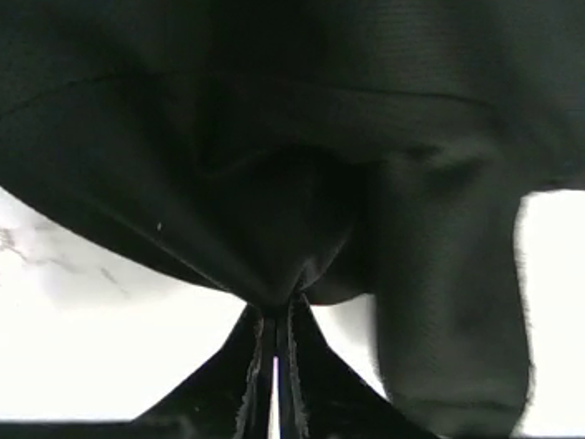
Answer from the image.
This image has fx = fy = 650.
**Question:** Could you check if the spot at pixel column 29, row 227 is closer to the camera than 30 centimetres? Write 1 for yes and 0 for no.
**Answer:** 1

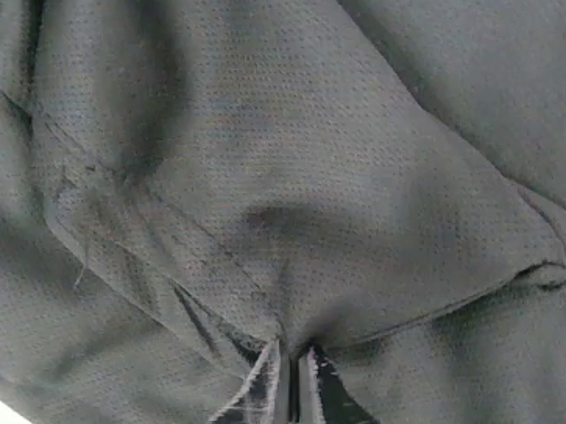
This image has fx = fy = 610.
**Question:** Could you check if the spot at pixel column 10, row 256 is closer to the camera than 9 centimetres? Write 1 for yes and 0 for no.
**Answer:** 0

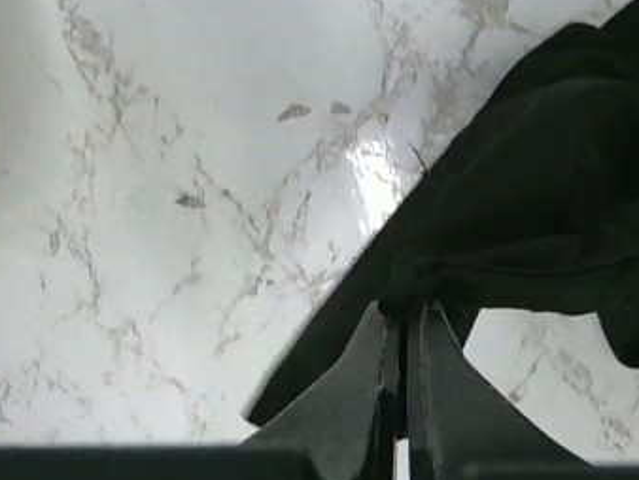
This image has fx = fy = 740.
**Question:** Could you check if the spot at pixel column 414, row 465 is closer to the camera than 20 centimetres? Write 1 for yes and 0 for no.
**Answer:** 1

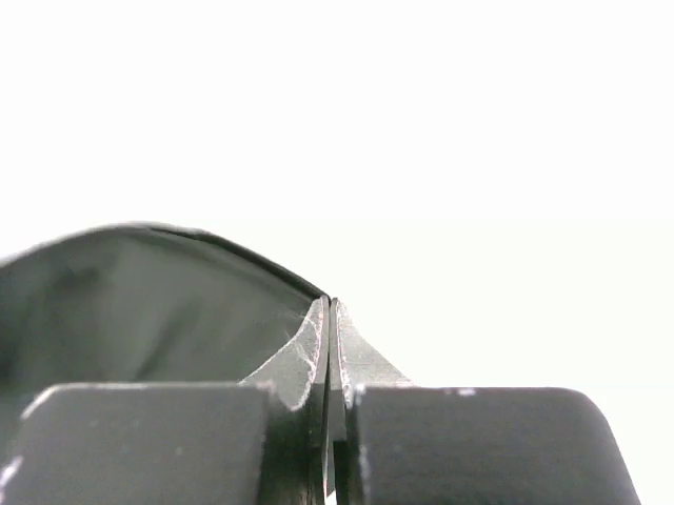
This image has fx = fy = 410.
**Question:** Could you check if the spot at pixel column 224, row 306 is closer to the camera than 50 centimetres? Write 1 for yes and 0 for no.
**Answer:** 1

